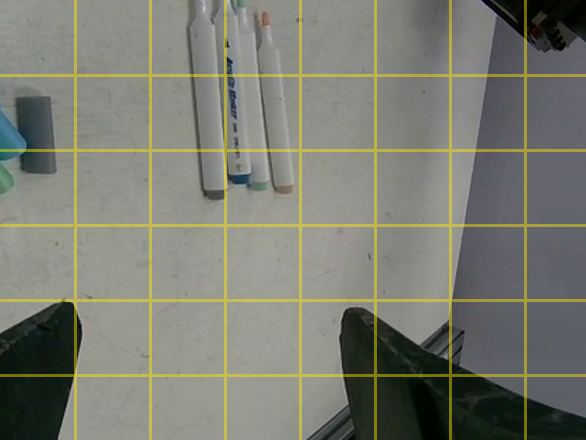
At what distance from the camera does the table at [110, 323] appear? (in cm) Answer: around 26.8 centimeters
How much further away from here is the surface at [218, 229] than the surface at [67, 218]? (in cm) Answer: around 9.0 centimeters
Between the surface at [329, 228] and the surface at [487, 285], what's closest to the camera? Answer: the surface at [329, 228]
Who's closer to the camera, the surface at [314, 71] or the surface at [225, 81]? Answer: the surface at [225, 81]
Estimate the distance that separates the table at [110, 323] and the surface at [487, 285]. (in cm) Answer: around 64.0 centimeters
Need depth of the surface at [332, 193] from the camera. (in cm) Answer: around 43.7 centimeters
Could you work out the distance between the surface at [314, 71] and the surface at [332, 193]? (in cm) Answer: around 9.8 centimeters
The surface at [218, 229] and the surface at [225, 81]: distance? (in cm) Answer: around 8.5 centimeters
